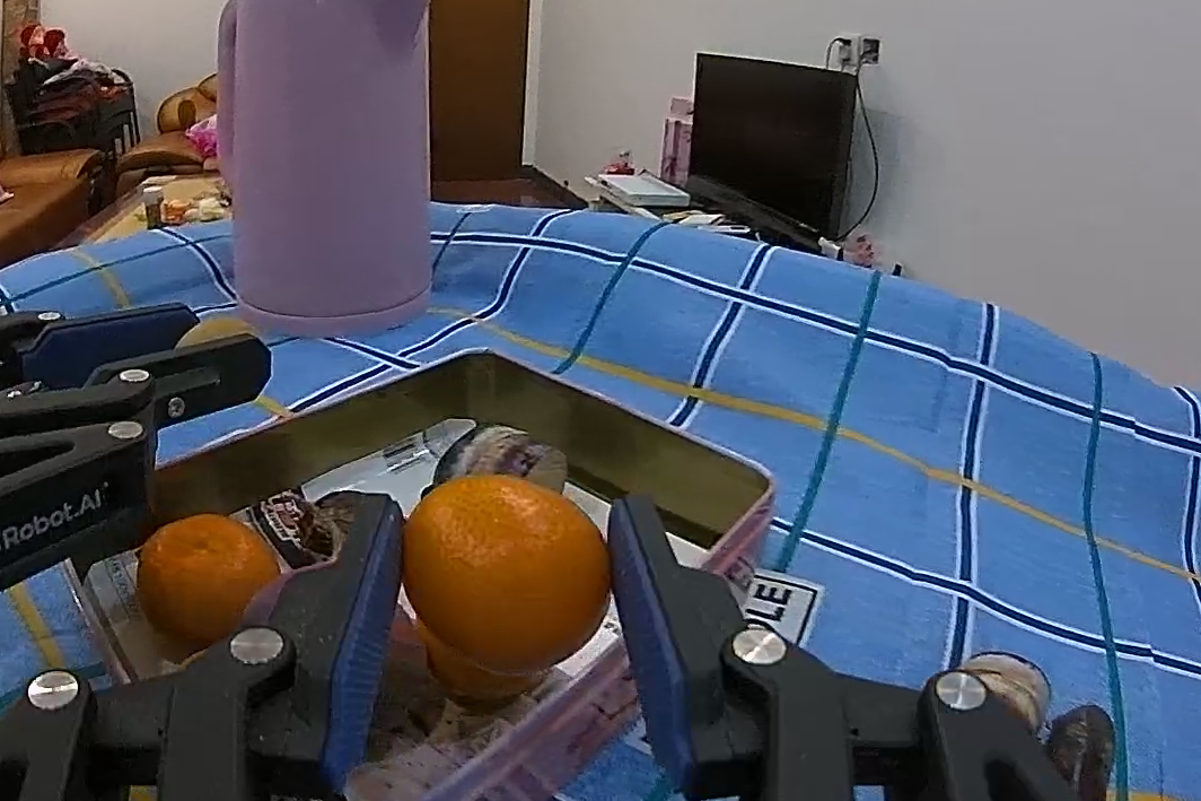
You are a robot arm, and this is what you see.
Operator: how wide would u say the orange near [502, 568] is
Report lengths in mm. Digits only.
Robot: 35
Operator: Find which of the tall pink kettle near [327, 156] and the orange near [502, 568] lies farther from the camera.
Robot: tall pink kettle
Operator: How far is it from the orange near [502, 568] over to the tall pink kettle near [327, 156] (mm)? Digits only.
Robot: 327
